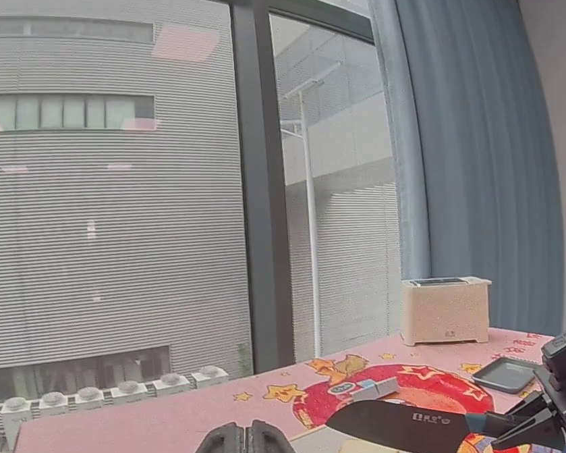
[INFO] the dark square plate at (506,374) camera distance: 0.64 metres
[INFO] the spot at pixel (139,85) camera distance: 1.04 metres
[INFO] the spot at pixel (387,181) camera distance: 1.58 metres
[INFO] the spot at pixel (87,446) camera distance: 0.43 metres
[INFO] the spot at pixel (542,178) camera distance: 2.17 metres
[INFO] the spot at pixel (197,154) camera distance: 1.14 metres
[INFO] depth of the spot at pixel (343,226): 1.43 metres
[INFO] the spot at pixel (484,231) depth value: 1.63 metres
